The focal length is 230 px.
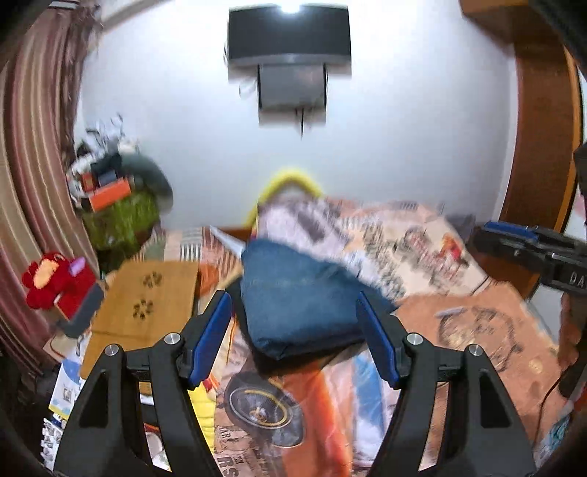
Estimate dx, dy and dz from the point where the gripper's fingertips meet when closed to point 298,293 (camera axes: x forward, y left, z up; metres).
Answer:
(0.217, -0.009, -0.055)

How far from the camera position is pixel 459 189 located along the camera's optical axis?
4.902 ft

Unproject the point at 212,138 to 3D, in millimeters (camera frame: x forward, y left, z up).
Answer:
(1261, 508, 621)

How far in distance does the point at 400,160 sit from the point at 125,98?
2.020 m

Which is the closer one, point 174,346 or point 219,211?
point 174,346

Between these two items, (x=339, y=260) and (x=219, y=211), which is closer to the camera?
(x=339, y=260)

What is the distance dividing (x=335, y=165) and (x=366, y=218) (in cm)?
77.7

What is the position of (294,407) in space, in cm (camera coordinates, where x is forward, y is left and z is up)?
(27.4, -0.2, -26.4)

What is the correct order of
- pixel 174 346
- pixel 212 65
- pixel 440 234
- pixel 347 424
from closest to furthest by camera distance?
pixel 174 346, pixel 347 424, pixel 440 234, pixel 212 65

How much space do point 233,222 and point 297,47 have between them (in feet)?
4.098

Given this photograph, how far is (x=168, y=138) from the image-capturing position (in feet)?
4.004

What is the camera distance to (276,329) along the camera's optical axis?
0.277 meters

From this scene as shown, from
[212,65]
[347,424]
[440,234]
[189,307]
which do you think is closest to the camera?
[347,424]

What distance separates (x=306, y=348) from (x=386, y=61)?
1584 mm

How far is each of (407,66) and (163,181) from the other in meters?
1.814

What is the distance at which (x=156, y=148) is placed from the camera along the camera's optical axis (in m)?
1.240

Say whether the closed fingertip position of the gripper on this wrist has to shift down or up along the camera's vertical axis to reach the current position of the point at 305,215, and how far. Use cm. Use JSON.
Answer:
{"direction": "up", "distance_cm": 10.2}

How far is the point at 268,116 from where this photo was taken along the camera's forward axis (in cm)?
121.6

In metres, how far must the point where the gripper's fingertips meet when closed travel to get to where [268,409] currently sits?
0.264

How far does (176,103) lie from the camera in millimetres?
1110

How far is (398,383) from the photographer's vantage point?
0.063m

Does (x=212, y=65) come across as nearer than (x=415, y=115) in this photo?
Yes

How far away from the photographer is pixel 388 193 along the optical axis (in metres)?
1.513

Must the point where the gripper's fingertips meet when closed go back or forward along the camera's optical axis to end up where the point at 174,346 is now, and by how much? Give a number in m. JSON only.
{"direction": "back", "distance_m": 0.057}

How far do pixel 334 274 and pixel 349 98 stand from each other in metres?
1.228

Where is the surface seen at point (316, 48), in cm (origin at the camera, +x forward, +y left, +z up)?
(94.2, -12.9, 107.2)

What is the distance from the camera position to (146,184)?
1.207 metres
